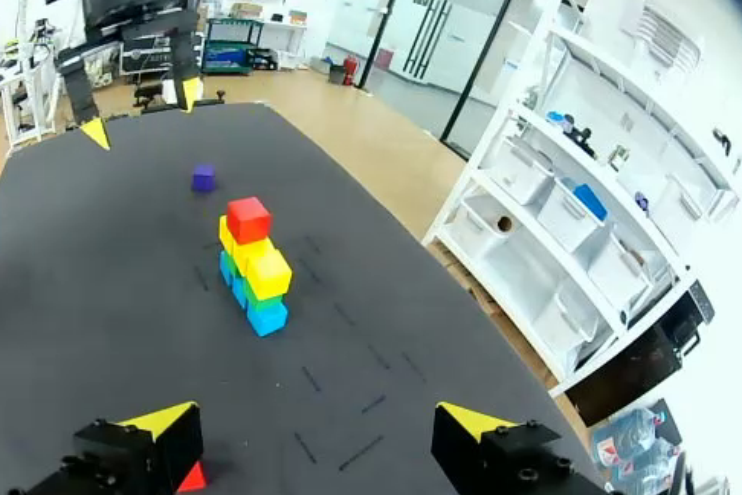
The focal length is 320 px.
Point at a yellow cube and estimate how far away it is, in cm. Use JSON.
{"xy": [269, 274], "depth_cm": 27.7}
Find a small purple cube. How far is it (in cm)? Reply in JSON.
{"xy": [205, 171], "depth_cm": 44.3}
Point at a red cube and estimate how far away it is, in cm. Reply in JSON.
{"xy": [249, 220], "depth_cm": 26.9}
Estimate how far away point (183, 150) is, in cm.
52.1
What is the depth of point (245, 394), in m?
0.291
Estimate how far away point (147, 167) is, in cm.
46.7
